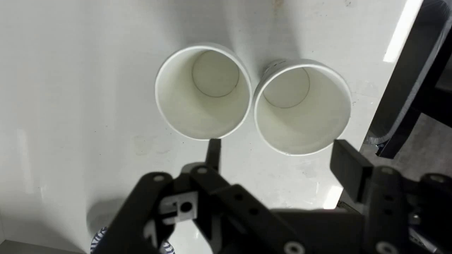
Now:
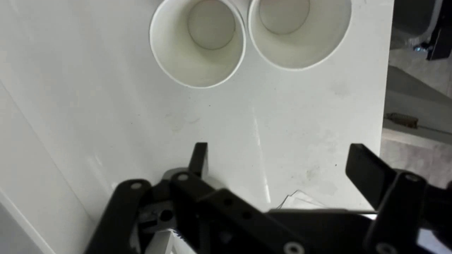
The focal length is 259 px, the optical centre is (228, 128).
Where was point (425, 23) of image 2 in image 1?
[386, 130]
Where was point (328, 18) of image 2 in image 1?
[323, 116]
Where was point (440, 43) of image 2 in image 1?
[389, 145]
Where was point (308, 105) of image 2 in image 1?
[276, 175]
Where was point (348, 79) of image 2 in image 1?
[318, 164]
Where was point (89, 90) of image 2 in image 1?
[63, 84]
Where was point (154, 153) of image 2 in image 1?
[107, 170]
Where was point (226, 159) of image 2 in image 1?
hidden
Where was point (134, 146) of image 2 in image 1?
[88, 156]
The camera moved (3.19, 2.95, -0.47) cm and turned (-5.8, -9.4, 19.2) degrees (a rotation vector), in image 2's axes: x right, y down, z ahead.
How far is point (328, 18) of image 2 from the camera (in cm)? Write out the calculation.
In image 1: (323, 116)
Lens distortion: small
Corrected for the turn = (323, 116) rotated by (5.8, 9.4, -19.2) degrees = (361, 47)
Disparity in x = 361 − 328 = 33 px
Pixels from centre = 361 − 228 = 133 px
Depth = (focal length × move right − pixels from centre × move ahead) ÷ disparity = (259 × 3.19 − 133 × (-0.47)) ÷ 33 = (826.21 − (-62.51)) ÷ 33 = 888.72 ÷ 33 = 26.9 cm
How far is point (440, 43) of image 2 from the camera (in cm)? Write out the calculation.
In image 1: (389, 145)
Lens distortion: small
Corrected for the turn = (389, 145) rotated by (5.8, 9.4, -19.2) degrees = (448, 50)
Disparity in x = 448 − 440 = 8 px, too small to triangulate
Depth ≈ 103.7 cm
